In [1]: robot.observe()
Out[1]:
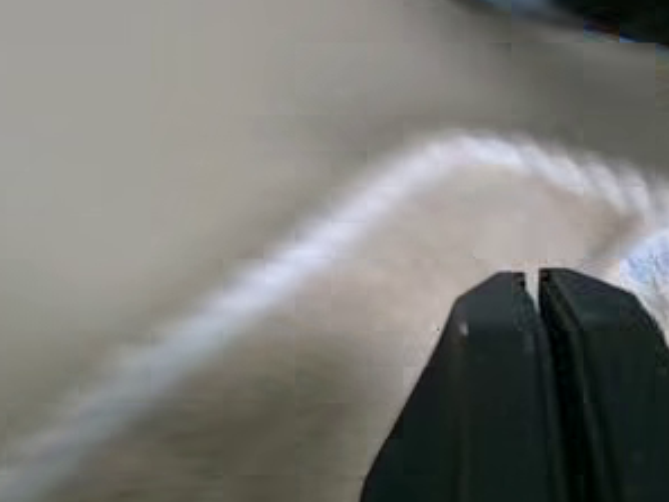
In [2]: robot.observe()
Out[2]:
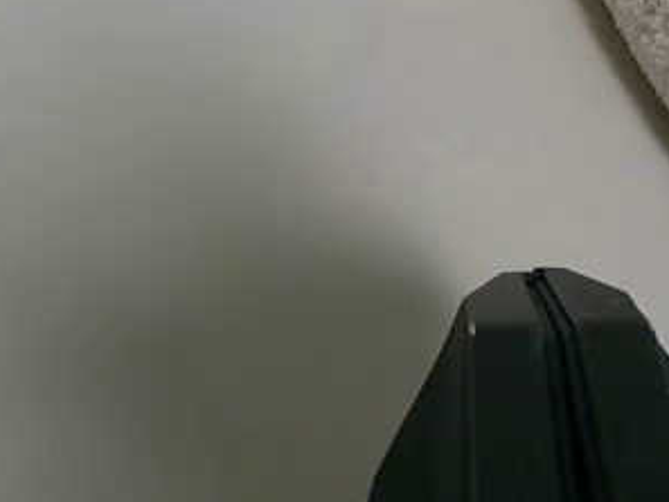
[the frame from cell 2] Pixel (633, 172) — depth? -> 15.9 cm.
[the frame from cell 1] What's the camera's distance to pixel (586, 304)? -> 8.1 cm.
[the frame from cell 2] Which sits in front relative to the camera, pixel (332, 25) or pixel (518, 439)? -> Pixel (518, 439).
